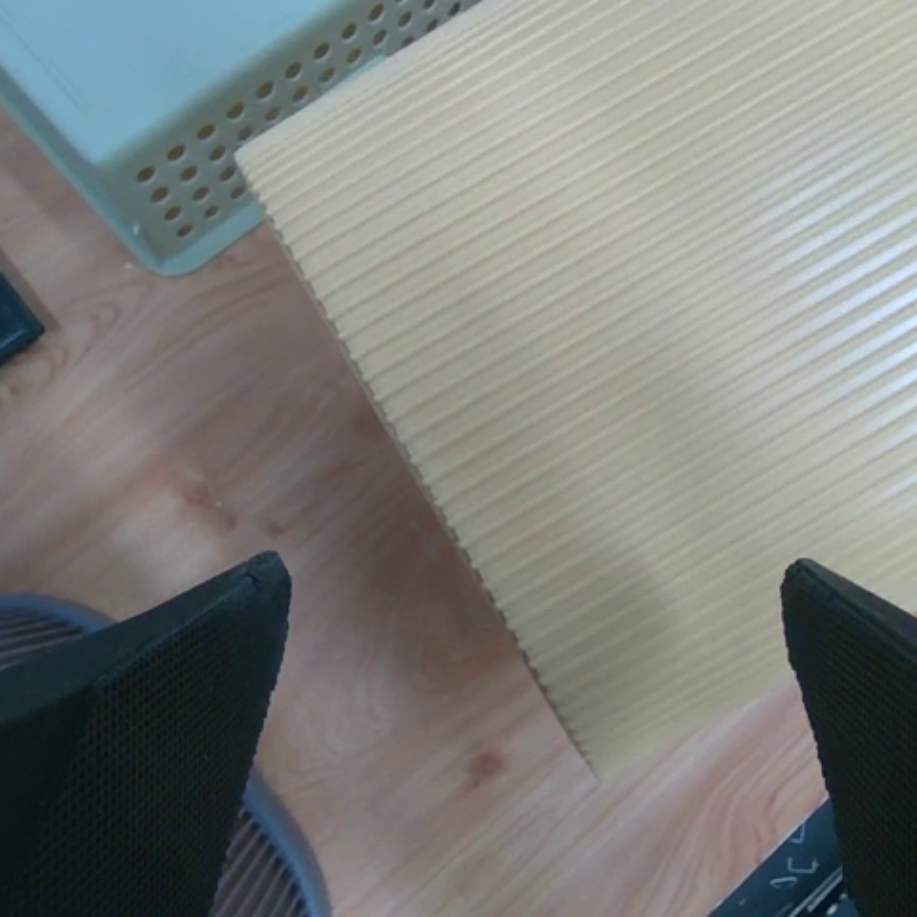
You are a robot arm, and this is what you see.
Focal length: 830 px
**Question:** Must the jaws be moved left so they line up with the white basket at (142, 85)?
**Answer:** Yes

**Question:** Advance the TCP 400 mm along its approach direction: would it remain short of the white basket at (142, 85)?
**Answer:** No

